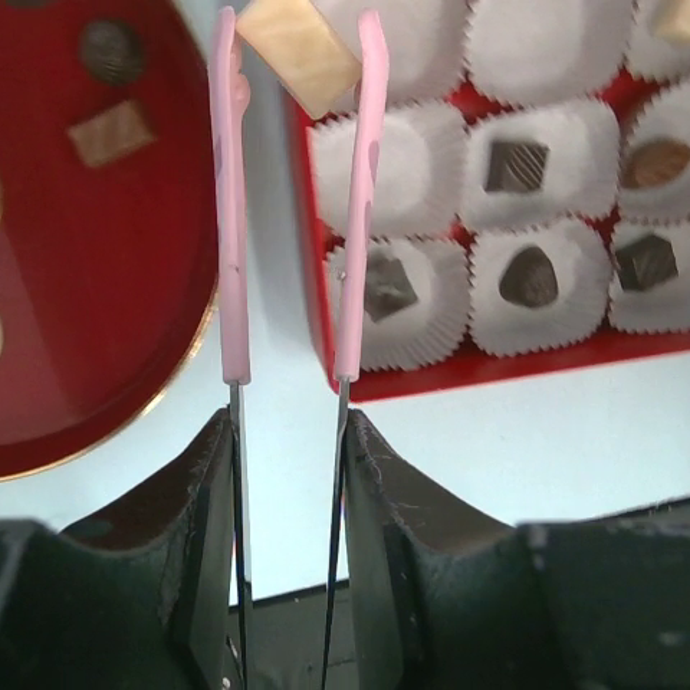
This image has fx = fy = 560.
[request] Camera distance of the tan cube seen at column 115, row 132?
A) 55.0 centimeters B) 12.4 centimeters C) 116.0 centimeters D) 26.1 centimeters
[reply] D) 26.1 centimeters
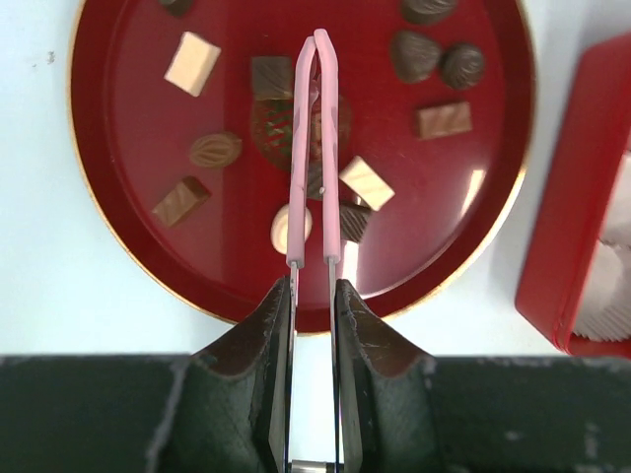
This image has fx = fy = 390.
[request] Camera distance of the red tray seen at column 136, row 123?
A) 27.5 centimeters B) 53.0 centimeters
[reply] A) 27.5 centimeters
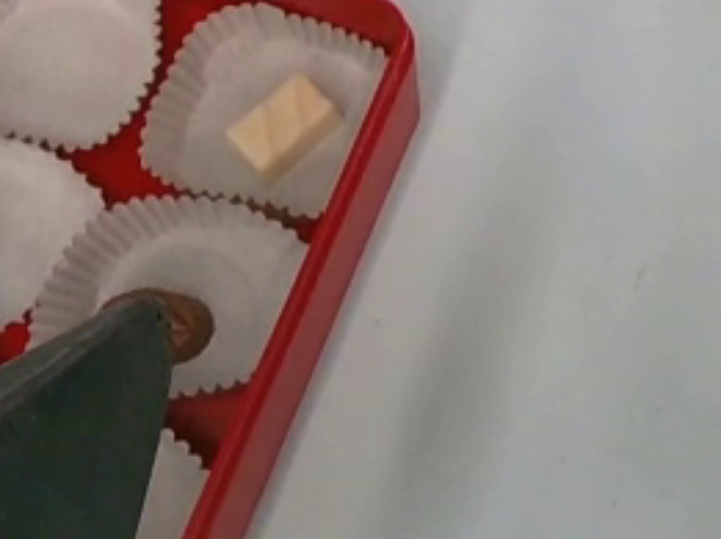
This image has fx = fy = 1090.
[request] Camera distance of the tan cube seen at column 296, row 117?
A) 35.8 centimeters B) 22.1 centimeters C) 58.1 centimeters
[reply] A) 35.8 centimeters
